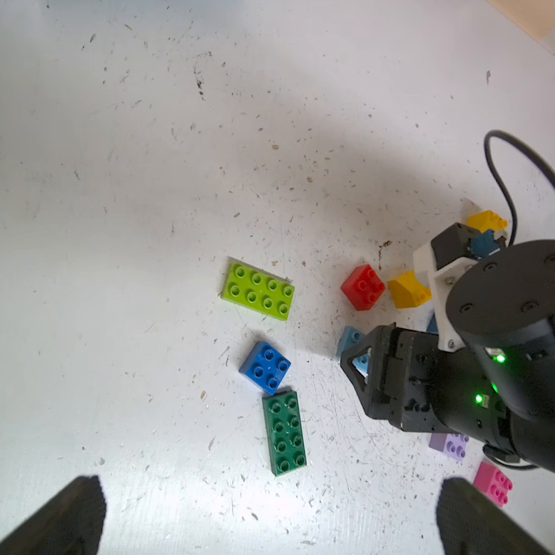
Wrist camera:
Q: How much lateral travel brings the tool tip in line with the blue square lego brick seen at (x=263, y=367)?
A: 0.2 in left, roughly.
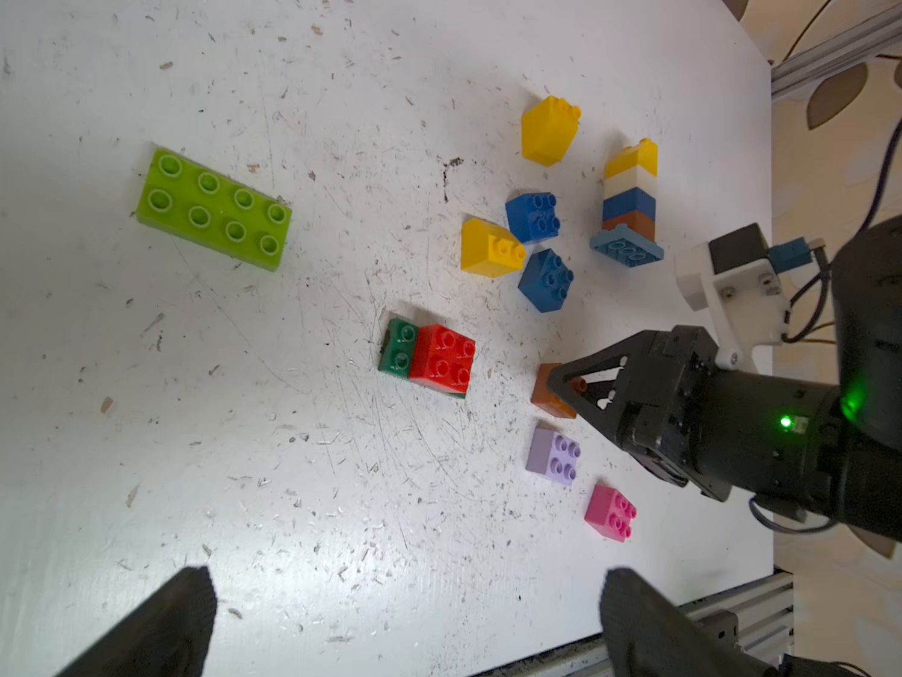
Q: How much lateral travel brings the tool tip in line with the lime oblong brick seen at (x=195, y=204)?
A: 3.9 in left, roughly.
